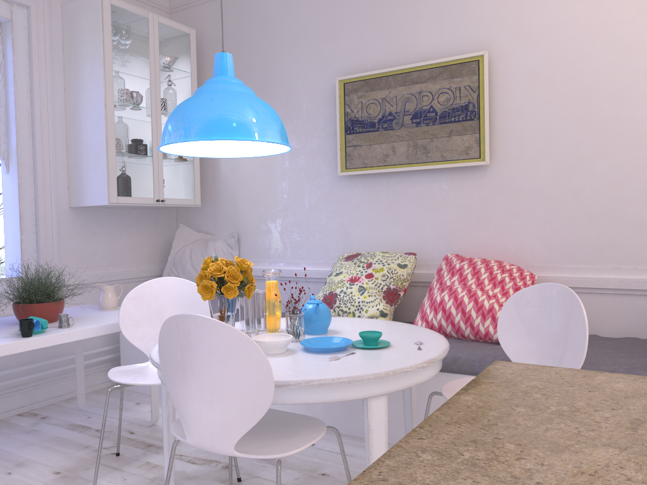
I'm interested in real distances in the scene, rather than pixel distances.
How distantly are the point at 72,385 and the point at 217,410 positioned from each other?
8.42 ft

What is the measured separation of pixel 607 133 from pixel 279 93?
211cm

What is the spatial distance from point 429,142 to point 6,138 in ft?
8.51

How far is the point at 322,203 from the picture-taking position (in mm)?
3774

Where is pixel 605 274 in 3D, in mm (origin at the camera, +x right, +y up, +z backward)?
(1455, -165, -2890)

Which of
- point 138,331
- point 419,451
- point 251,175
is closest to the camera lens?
point 419,451

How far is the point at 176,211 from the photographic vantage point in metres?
4.49

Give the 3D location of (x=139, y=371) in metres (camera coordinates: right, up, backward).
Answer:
(-0.84, -0.59, -2.55)

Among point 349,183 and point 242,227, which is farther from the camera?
point 242,227

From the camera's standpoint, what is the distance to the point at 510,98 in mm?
3111

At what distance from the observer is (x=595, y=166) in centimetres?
290

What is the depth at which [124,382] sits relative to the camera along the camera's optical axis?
2331 mm

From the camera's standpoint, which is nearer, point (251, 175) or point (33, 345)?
point (33, 345)

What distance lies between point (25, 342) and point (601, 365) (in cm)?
240

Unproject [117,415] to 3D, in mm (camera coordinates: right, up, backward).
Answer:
(-1184, -995, -3215)

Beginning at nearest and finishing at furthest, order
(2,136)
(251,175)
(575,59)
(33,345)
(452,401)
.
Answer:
(452,401), (33,345), (575,59), (2,136), (251,175)

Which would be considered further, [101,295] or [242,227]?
[242,227]

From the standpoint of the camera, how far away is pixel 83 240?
3.78 metres

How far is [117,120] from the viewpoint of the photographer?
11.6 ft

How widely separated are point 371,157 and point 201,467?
2.01 m

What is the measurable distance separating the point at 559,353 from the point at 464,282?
35.2 inches

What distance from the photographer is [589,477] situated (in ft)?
1.71

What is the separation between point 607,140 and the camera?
2.87m
